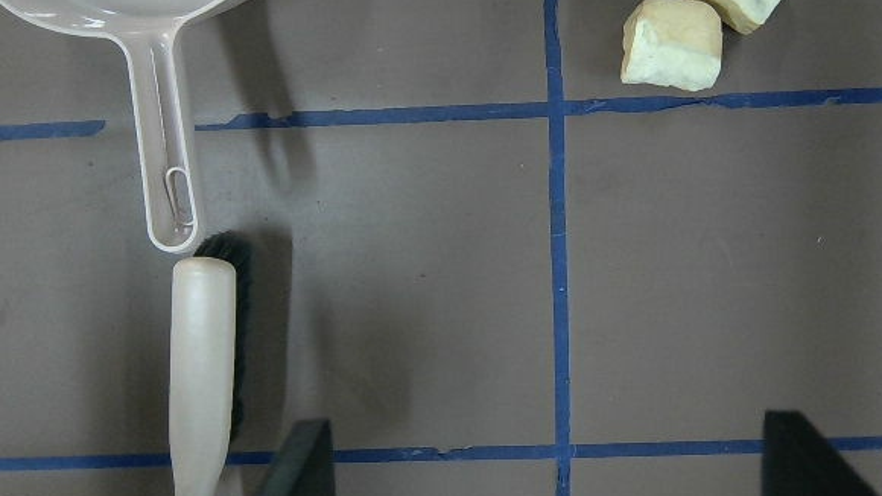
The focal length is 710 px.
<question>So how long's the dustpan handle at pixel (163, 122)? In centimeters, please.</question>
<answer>It's about 12.8 cm long.</answer>
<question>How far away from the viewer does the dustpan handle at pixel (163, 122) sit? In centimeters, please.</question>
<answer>Somewhere near 39.7 cm.</answer>
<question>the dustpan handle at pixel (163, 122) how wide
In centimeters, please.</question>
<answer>Looks like 2.9 cm.</answer>
